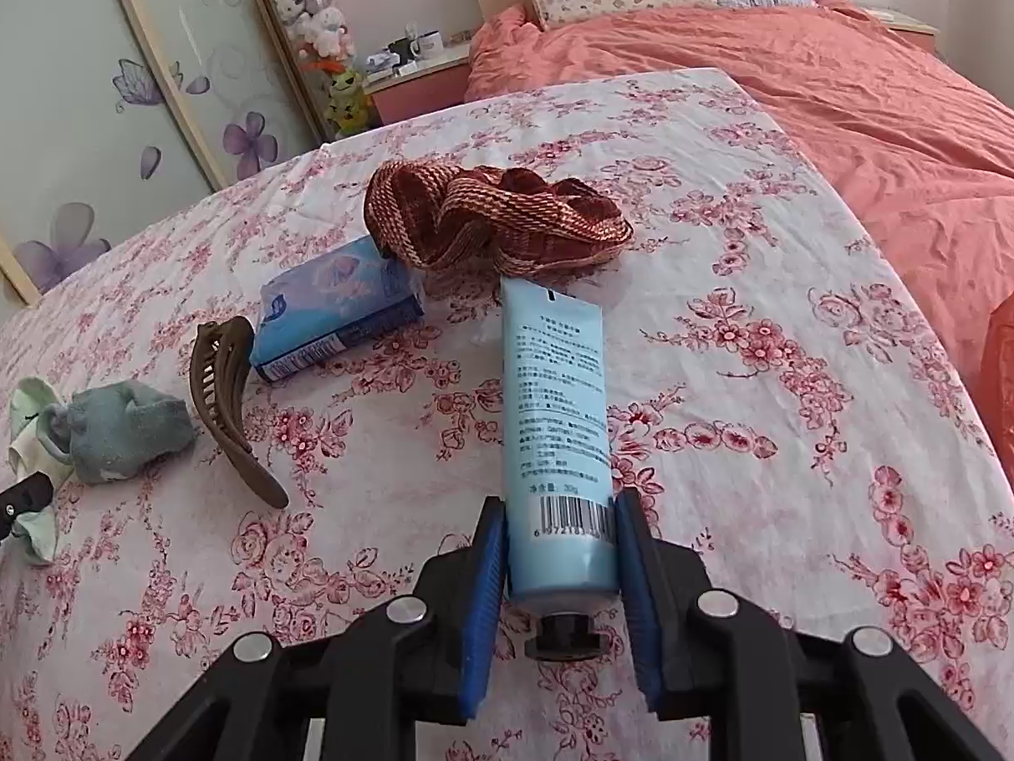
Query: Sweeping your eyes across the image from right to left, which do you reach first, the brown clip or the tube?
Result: the tube
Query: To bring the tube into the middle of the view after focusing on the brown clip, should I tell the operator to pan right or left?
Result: right
